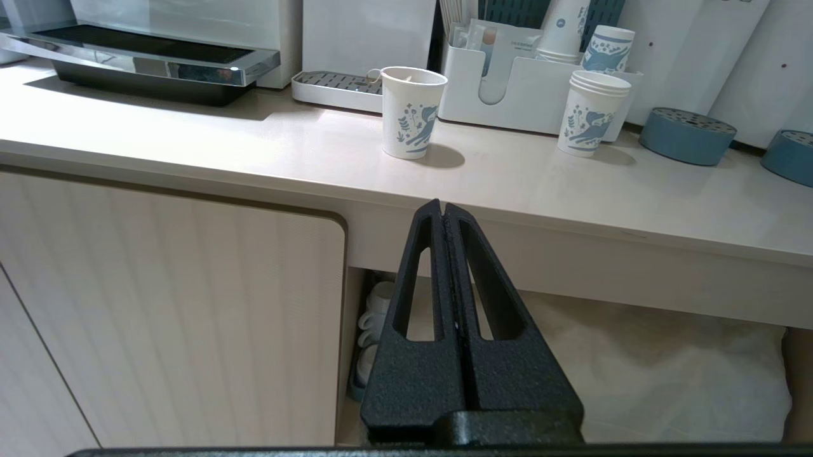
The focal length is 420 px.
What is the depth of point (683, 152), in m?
0.606
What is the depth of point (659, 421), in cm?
69.8
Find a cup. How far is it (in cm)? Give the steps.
Location: (599, 91)
Edges: (585, 157), (602, 73)
Size in pixels = √((602 − 585)² + (157 − 73)²) = 86 px
Physical size ≈ 11.3 cm
Depth = focal length × physical size ÷ size in pixels = 420 × 11.3 ÷ 86 = 55.2 cm
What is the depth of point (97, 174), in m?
0.421
